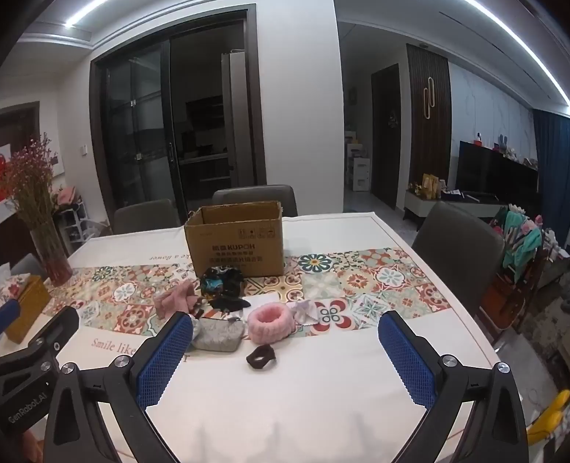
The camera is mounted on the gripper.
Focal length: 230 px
From the camera's point of view, how much farther is the cardboard box seen at (236, 243) than the pink fluffy headband seen at (270, 321) in meters? Answer: by 0.121 m
Give the 3D distance separating the pink fluffy headband seen at (270, 321) and the grey pouch seen at (218, 337). Measure in meters. Answer: The distance is about 0.101 m.
Depth reading at the dark scrunchie seen at (261, 356) in meters? Answer: Depth: 0.346 m.
I want to know how far the grey pouch seen at (218, 337) is from the camera. Measure in meters. Answer: Roughly 0.362 m from the viewpoint.
how far away is pixel (201, 296) from the camera in this shot
Measure in meters. Answer: 0.500 m or so.
What's the range from the camera to pixel (289, 138) in meters? Answer: I'd estimate 1.542 m.
